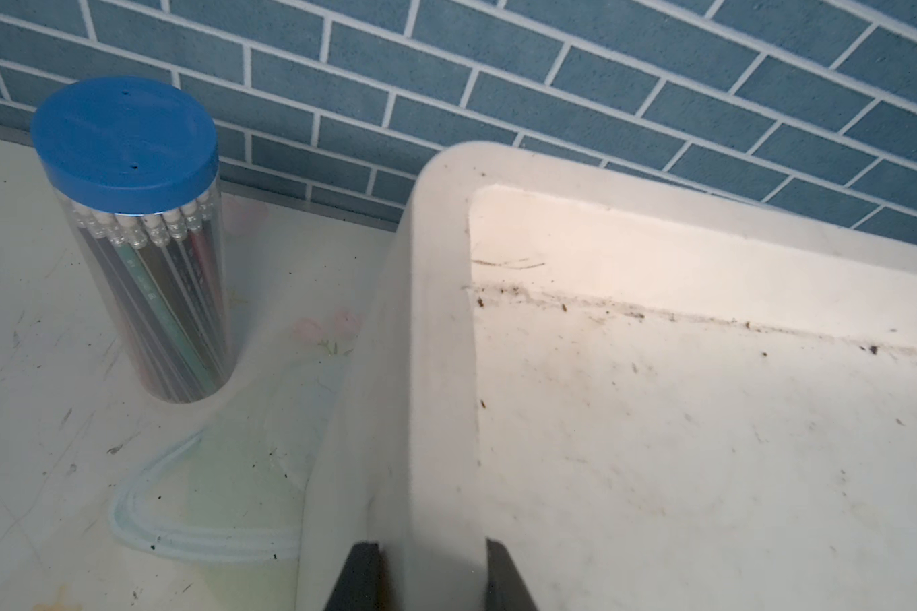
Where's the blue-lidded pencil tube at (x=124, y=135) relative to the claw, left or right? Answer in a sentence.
To line up with the blue-lidded pencil tube at (x=124, y=135), the gripper must shift left.
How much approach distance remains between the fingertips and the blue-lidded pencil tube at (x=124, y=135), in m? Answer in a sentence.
Measured along the approach axis, the fingertips are short of the blue-lidded pencil tube at (x=124, y=135) by 0.136m.
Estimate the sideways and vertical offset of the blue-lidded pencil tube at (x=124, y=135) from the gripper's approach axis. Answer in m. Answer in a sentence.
In the end effector's frame, pointing the fingers straight at the blue-lidded pencil tube at (x=124, y=135) calls for a shift of 0.127m to the left and 0.057m up.
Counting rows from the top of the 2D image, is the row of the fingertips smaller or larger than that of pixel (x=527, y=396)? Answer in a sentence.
The row number is larger for the fingertips.
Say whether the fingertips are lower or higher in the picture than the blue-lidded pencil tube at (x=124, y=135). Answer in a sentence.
In the picture, the fingertips appear lower than the blue-lidded pencil tube at (x=124, y=135).
